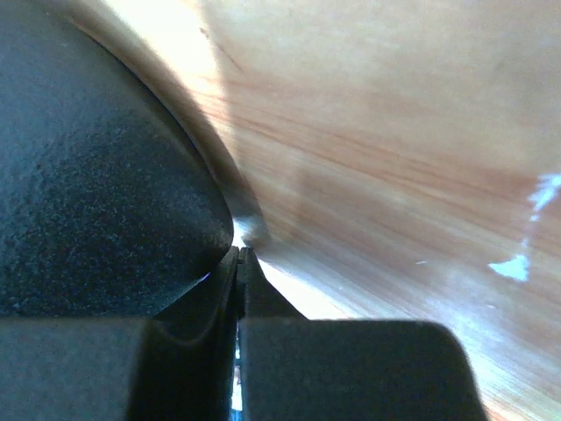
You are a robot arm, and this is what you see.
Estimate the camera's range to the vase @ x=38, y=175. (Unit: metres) around 0.074 m
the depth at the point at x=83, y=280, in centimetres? around 8.3 cm
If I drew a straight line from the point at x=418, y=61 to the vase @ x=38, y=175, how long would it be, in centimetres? around 7.3 cm
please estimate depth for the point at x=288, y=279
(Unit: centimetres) around 14.1 cm
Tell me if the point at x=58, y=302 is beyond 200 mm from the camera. no
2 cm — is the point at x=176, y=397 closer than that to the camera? no
